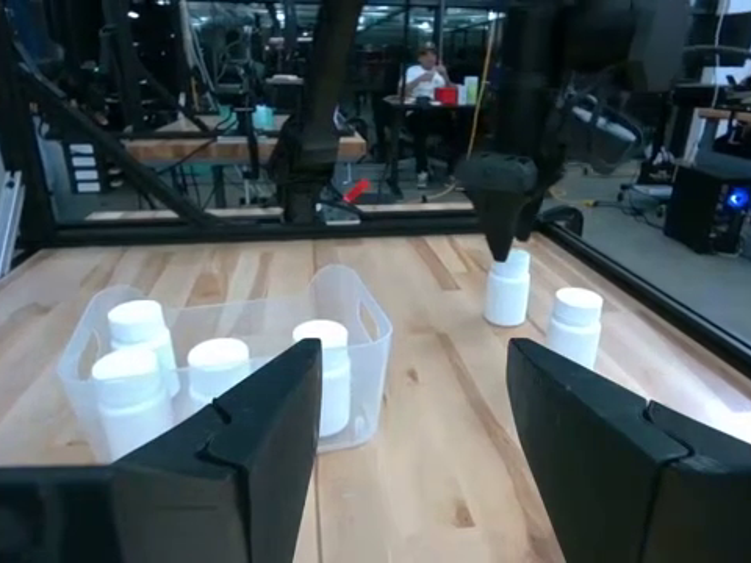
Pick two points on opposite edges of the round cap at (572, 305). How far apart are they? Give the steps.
Physical size ≈ 3.5 cm
Edges: (554, 303), (600, 310)
Apparent size = √((600 - 554)² + (310 - 303)²) = 47 px
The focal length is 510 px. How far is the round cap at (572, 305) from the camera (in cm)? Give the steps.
Distance = focal length × physical size / apparent size = 510 × 3.5 / 47 = 38.0 cm
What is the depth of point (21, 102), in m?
0.628
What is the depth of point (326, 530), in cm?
28.2
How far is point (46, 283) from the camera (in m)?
0.591
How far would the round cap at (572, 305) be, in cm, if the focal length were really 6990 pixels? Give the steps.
Distance = focal length × physical size / apparent size = 6990 × 3.5 / 47 = 520.5 cm
